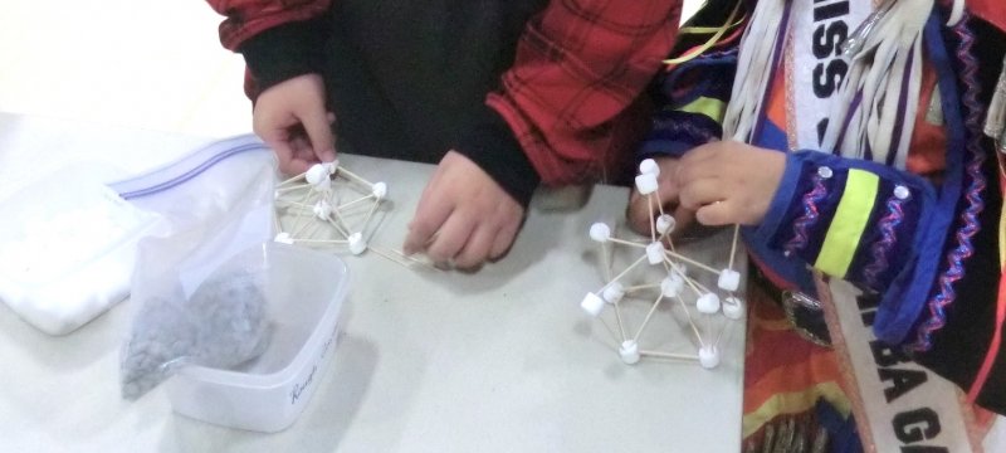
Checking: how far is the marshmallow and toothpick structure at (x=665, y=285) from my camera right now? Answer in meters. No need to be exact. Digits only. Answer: 1.2
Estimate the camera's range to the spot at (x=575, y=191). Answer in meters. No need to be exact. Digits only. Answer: 1.3
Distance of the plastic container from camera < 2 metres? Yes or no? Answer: Yes.
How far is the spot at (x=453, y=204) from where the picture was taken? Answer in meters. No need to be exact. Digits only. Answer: 1.3
